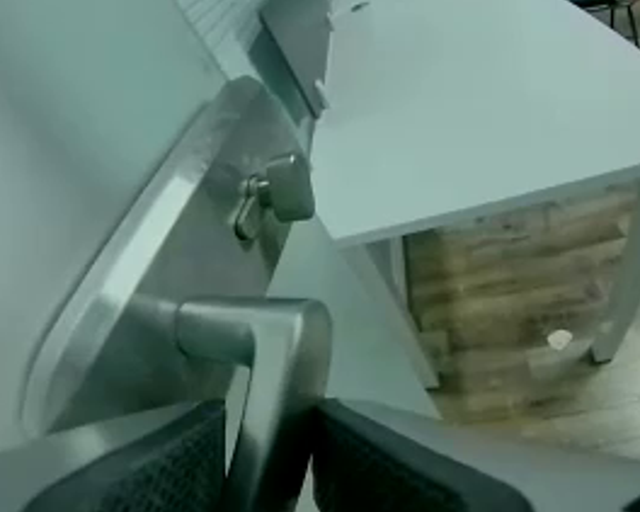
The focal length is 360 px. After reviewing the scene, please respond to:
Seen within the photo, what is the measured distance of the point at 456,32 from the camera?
723 millimetres

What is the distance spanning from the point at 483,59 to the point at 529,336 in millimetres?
761

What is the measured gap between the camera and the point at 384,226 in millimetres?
486

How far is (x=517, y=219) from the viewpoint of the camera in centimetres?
123.4

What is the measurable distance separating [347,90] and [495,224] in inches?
31.60

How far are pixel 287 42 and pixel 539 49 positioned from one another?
46.5cm

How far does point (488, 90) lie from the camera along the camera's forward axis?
561 mm

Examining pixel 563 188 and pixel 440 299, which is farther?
pixel 440 299

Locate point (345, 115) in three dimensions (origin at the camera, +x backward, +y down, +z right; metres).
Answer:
(-0.690, -0.275, 0.054)

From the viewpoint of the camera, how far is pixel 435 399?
3.338 feet

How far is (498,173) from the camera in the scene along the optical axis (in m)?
0.458

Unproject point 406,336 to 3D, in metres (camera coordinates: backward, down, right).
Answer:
(-0.782, 0.171, 0.184)

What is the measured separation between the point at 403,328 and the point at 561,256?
0.694 m

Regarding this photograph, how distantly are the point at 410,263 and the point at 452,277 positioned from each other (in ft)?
0.538

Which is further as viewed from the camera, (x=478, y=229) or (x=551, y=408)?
(x=478, y=229)

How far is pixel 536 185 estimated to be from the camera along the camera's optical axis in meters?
0.422

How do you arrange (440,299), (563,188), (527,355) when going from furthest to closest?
(440,299)
(527,355)
(563,188)

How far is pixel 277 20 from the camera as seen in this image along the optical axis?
1.929 ft

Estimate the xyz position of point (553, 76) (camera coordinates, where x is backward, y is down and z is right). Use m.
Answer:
(-0.518, -0.282, 0.391)

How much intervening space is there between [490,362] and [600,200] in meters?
0.687

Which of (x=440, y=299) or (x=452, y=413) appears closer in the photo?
(x=452, y=413)

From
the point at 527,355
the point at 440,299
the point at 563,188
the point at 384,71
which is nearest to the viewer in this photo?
the point at 563,188

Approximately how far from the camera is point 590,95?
46.2 centimetres
